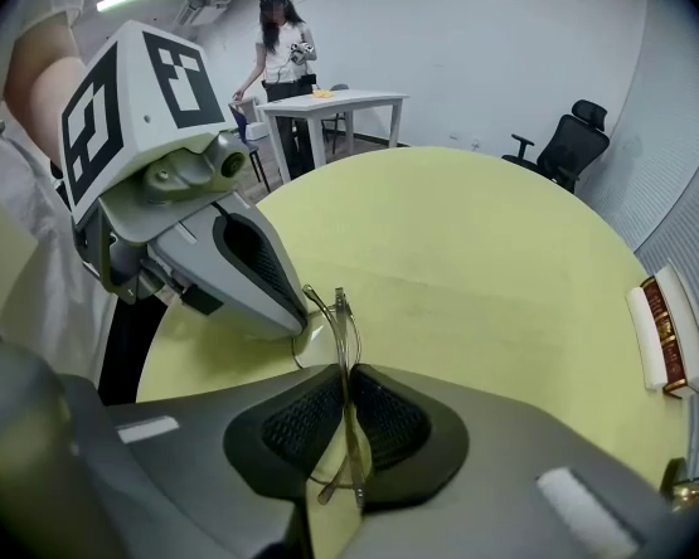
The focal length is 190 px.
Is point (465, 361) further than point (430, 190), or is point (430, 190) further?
point (430, 190)

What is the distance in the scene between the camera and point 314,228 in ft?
0.743

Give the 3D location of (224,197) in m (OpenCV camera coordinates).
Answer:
(-0.087, -0.056, 0.110)

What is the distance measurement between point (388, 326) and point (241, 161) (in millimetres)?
161

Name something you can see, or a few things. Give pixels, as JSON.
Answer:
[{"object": "glasses", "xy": [340, 319]}]

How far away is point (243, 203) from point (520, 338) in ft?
0.873

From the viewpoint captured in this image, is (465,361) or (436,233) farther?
(436,233)

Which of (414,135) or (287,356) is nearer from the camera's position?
(287,356)

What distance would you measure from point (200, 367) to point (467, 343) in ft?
0.756

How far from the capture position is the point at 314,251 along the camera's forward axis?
0.671 ft

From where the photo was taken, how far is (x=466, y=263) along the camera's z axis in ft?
0.613

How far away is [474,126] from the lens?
1413mm

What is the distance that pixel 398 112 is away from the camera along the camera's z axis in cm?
109.0

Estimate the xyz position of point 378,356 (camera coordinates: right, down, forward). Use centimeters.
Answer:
(2.2, 5.9, 14.0)

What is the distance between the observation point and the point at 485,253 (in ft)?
0.639

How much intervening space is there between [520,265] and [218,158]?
30.4 centimetres

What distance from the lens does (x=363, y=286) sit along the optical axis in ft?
0.579

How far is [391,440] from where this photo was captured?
7.0 cm
